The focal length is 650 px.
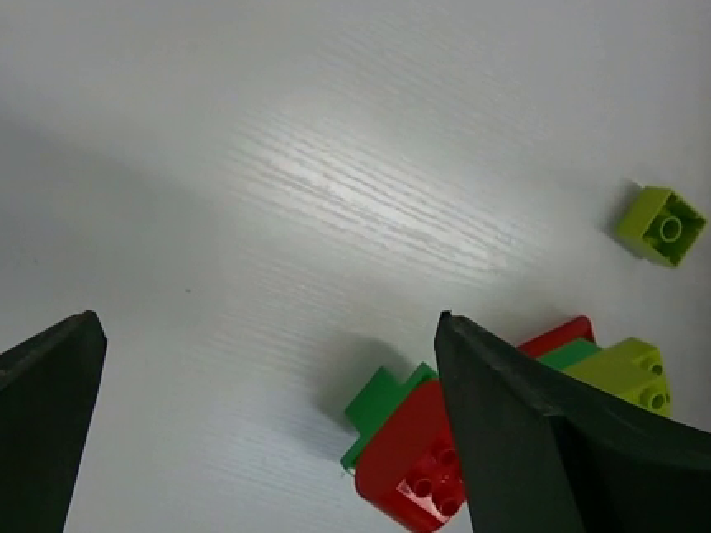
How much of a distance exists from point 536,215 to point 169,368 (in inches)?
8.09

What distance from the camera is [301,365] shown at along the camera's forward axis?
32.7 centimetres

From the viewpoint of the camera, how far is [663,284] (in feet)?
1.265

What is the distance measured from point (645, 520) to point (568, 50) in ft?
1.027

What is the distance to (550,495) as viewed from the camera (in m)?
0.090

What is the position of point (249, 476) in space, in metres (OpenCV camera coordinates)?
(-0.055, 0.108, 0.331)

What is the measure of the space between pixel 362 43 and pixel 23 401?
0.245 meters

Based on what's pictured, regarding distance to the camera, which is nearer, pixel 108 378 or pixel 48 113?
pixel 48 113

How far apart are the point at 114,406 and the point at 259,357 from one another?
7.3 centimetres

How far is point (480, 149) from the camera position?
333 mm

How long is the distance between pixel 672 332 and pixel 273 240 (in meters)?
0.245

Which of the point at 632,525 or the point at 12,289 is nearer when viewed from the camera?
the point at 632,525

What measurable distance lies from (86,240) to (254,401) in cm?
11.4

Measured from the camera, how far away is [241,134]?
29.5cm

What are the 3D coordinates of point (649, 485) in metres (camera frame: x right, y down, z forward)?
(0.028, 0.021, 0.066)

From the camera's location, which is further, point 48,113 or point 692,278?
point 692,278

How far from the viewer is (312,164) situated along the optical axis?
308 millimetres

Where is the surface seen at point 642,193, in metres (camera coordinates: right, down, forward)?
(0.155, -0.040, 0.363)

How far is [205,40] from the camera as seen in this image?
28.2 centimetres

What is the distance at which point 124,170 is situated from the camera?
0.282 meters

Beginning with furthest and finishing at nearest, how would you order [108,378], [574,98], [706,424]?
1. [706,424]
2. [574,98]
3. [108,378]

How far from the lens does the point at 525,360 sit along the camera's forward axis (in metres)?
0.115

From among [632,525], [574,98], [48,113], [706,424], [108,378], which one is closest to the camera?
[632,525]
